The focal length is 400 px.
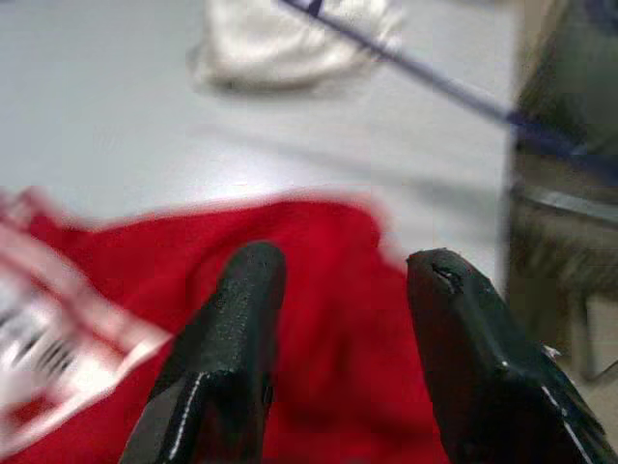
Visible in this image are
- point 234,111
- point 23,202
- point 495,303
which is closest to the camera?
point 495,303

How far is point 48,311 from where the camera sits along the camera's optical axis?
0.18 meters

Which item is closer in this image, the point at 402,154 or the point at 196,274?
the point at 196,274

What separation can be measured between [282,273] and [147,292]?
12.2 cm

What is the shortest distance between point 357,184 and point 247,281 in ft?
0.75

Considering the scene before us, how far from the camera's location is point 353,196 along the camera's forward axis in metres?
0.28

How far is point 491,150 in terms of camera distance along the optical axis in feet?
1.10

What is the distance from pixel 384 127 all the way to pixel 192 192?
181mm

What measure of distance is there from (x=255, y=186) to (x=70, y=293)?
0.14 metres

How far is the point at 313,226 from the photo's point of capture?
213mm

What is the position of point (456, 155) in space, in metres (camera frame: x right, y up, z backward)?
(0.122, 0.067, -0.327)

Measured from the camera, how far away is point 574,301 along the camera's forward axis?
3.345 feet

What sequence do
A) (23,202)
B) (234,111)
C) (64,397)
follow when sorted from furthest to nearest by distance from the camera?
(234,111)
(23,202)
(64,397)

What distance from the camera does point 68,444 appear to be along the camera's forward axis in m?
0.15

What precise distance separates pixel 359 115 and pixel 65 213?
25.4 cm

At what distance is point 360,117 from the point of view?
362 millimetres

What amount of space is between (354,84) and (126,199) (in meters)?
0.26

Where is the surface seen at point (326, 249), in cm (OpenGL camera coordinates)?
(0.8, -0.8, -20.5)

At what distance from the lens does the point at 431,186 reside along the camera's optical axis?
11.69 inches

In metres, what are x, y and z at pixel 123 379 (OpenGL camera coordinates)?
(-0.084, -0.064, -0.172)

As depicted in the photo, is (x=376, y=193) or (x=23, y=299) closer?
(x=23, y=299)

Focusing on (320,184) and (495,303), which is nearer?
(495,303)

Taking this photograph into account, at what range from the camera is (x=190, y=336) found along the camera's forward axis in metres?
0.06
